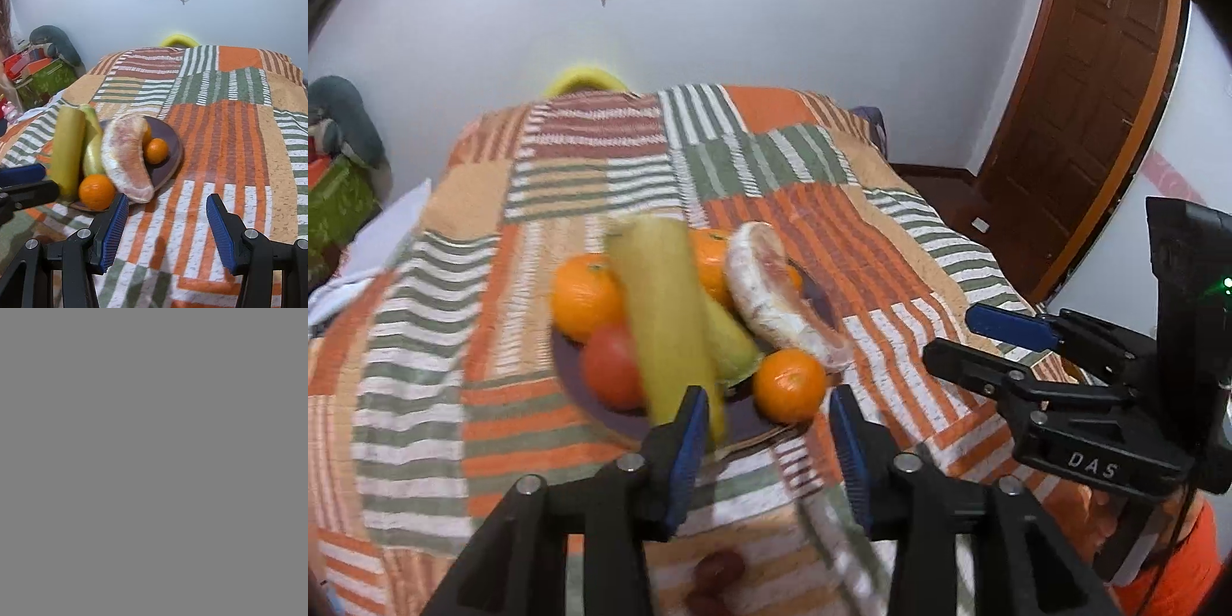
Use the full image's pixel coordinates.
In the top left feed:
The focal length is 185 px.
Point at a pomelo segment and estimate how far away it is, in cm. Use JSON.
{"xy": [124, 157], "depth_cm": 19.1}
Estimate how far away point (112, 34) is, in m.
1.16
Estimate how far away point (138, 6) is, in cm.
96.7
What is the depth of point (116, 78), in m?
0.46
